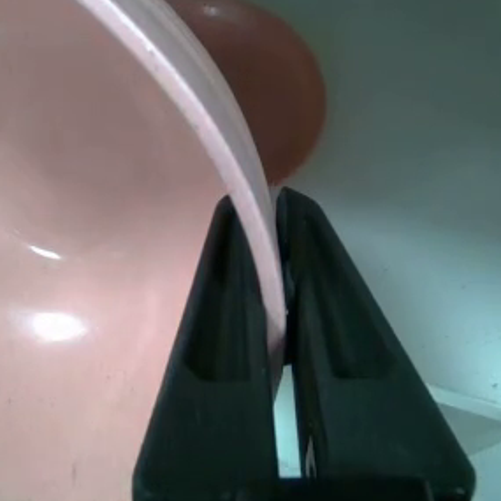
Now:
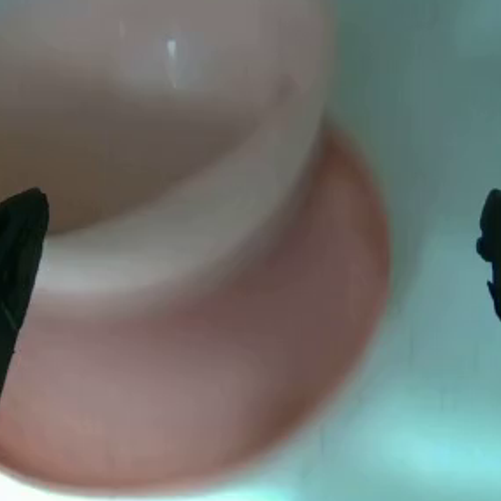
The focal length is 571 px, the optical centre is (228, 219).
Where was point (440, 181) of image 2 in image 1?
[356, 77]
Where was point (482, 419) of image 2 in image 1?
[360, 198]
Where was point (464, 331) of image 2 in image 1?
[357, 155]
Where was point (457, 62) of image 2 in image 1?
[378, 9]
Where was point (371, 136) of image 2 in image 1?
[319, 48]
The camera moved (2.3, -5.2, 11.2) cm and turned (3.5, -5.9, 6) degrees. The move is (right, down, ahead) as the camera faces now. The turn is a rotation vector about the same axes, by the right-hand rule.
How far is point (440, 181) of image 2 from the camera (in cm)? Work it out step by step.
In image 1: (356, 77)
Lens distortion: small
Without the rotation = (356, 77) rotated by (-3.5, 5.9, -6) degrees = (403, 94)
Shift in y = 94 - 181 = -87 px
Pixels from centre = 94 - 219 = -125 px
Depth = (focal length * move down - pixels from centre * move ahead) / shift = (571 * (-5.2) - (-125) * 11.2) / (-87) = (-2969.2 - (-1400)) / (-87) = -1569.2 / (-87) = 18.0 cm
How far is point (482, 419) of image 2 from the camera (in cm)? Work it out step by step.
In image 1: (360, 198)
Lens distortion: small
Without the rotation = (360, 198) rotated by (-3.5, 5.9, -6) degrees = (422, 216)
Shift in y = 216 - 419 = -203 px
Pixels from centre = 216 - 219 = -3 px
Depth = (focal length * move down - pixels from centre * move ahead) / shift = (571 * (-5.2) - (-3) * 11.2) / (-203) = (-2969.2 - (-33.6)) / (-203) = -2935.6 / (-203) = 14.5 cm
